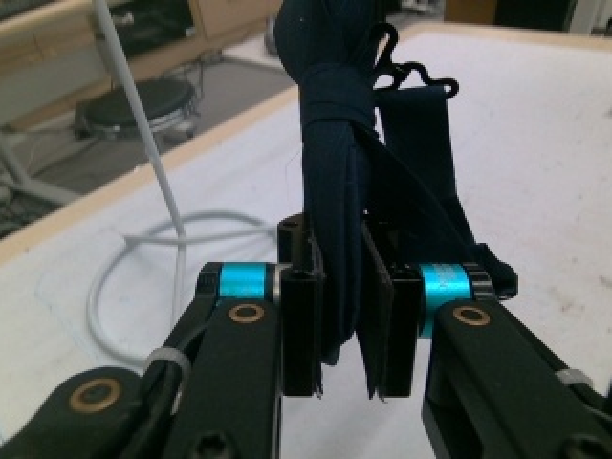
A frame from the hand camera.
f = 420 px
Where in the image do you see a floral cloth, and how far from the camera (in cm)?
I don't see a floral cloth.
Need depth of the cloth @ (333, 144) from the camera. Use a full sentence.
The depth of the cloth @ (333, 144) is 8.2cm.
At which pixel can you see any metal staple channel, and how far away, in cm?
This photo doesn't show any metal staple channel.
